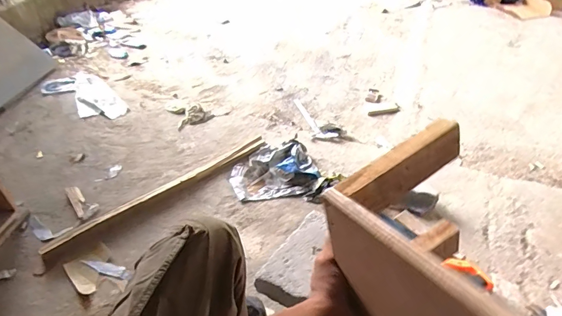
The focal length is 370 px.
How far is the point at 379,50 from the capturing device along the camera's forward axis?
221.5cm

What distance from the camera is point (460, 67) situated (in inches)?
80.30

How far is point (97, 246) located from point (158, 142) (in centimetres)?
50.7

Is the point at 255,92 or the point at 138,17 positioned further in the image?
the point at 138,17

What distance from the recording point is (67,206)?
3.900 ft

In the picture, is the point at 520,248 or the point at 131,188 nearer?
the point at 520,248

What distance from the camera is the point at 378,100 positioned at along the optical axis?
1755 millimetres

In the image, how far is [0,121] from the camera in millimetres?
1547

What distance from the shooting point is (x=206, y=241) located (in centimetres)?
50.4

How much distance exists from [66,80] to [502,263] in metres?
1.87

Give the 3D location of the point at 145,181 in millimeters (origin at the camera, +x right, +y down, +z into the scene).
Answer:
(-467, 81, 1287)

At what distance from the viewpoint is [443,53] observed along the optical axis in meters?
2.16

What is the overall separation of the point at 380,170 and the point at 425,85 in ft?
5.27

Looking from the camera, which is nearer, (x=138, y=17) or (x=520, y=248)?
(x=520, y=248)

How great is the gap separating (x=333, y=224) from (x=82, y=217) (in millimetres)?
988

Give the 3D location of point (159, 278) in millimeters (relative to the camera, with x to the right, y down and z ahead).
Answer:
(-152, 151, 468)

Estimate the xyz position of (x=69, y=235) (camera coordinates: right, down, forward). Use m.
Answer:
(-0.607, 0.222, 1.070)

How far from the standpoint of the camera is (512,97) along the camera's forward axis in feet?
5.95

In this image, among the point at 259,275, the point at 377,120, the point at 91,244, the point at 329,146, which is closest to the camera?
the point at 259,275

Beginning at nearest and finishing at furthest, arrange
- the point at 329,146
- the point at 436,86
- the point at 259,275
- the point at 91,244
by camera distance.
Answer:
the point at 259,275, the point at 91,244, the point at 329,146, the point at 436,86

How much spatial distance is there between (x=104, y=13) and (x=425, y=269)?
9.114 ft

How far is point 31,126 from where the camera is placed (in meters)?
1.48

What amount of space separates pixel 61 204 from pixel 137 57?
1.09m
